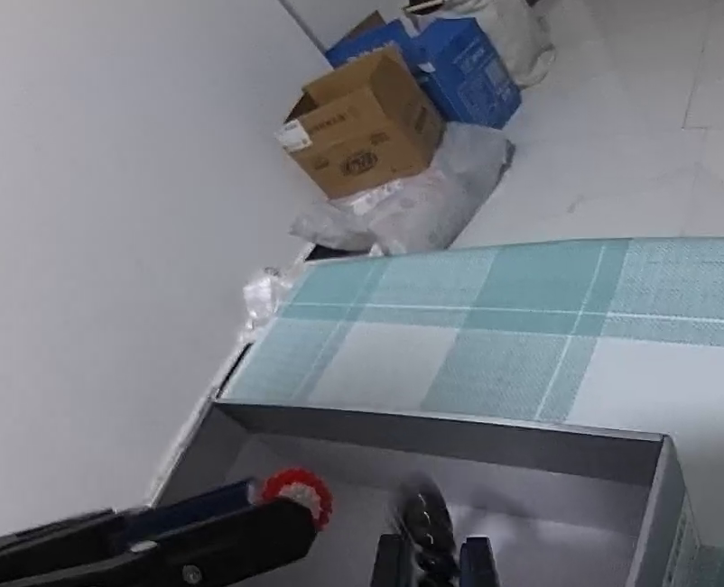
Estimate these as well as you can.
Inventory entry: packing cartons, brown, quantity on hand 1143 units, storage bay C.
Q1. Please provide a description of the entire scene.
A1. An open grey box rests on a surface covered with a teal and white checked cloth, and it holds a round object with a red edge and a pale centre as well as a dark, shiny, blurred object. Dark gripper parts extend into view from the lower edge and the lower left. In the background, a brown cardboard box, blue packaging and plastic bags are gathered against a plain wall on a light floor.

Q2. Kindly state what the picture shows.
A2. The picture shows dark gripper parts reaching over an open grey box on a checked cloth, with cartons and plastic bags on the floor beyond.

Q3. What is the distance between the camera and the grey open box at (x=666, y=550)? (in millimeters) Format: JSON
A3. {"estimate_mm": 95}

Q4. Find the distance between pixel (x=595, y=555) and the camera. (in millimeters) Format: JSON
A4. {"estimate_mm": 140}

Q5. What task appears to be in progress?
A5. A gripper appears to be handling a dark, shiny object in or over an open box.

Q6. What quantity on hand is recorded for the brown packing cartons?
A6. The recorded quantity on hand is 1143 units.

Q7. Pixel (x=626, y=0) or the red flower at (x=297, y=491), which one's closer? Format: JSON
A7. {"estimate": "red flower at (x=297, y=491)"}

